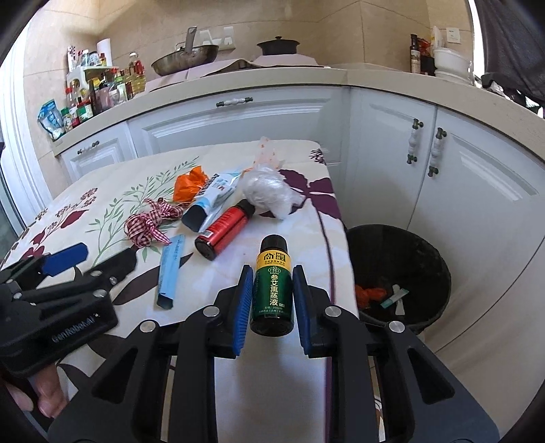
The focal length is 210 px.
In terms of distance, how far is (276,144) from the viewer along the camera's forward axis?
408 mm

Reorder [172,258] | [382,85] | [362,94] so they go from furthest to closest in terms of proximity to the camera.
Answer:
[362,94], [382,85], [172,258]

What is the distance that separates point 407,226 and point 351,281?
0.495 m

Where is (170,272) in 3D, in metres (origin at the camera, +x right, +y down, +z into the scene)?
(-0.080, 0.041, 0.147)

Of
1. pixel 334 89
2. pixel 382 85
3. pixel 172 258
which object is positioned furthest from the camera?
pixel 334 89

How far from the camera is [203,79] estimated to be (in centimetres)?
51.7

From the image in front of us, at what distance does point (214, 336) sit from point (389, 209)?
2.162ft

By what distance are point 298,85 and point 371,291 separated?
653 millimetres

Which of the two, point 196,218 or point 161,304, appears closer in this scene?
point 161,304

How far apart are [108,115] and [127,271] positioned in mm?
718

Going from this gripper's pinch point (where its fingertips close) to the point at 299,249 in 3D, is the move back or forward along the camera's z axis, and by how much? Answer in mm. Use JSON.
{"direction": "forward", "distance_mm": 46}

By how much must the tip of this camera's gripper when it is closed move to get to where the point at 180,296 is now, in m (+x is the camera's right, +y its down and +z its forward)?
(-0.073, 0.023, 0.014)

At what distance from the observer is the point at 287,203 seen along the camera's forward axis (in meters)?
0.192

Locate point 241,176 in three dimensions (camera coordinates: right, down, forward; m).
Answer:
(-0.046, -0.062, 0.297)

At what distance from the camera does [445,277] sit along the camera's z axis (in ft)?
1.010

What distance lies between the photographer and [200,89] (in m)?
0.536

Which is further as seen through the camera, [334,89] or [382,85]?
[334,89]

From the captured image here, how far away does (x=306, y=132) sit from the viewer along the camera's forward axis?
2.327ft

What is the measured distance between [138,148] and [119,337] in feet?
2.339

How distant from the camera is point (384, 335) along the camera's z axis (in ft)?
0.203

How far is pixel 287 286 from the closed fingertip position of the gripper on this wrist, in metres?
0.017

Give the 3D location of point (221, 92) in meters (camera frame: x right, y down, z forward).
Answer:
(-0.165, -0.404, 0.566)

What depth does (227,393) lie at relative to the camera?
8.7 cm

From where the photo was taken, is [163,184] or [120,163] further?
[120,163]

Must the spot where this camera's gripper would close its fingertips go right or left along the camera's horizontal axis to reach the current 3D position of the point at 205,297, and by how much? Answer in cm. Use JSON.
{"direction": "left", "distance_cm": 5.2}

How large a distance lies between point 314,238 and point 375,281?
15.31 inches

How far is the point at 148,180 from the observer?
335 mm
